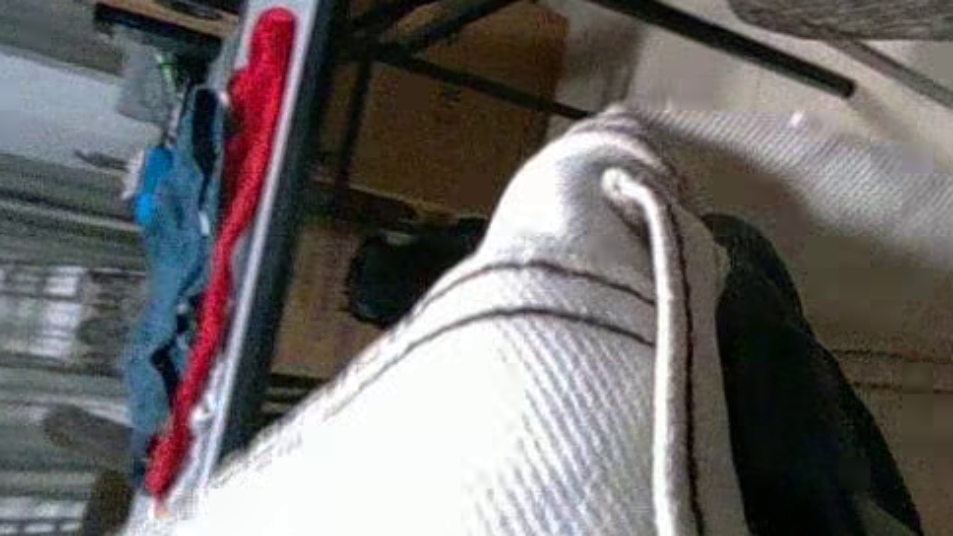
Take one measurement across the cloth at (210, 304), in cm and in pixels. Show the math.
Real size ≈ 44.4 cm
Edge pixels: (174, 477), (274, 8)
Size in pixels = √((274 - 174)² + (477 - 8)²) = 480 px
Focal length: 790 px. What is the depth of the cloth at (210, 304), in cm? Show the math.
Depth = focal length · real size / size in pixels = 790 · 44.4 / 480 = 73.1 cm
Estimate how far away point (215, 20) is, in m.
1.346
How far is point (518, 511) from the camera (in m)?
0.068
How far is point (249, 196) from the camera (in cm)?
71.5
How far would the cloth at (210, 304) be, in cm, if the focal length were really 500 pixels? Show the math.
Depth = focal length · real size / size in pixels = 500 · 44.4 / 480 = 46.2 cm
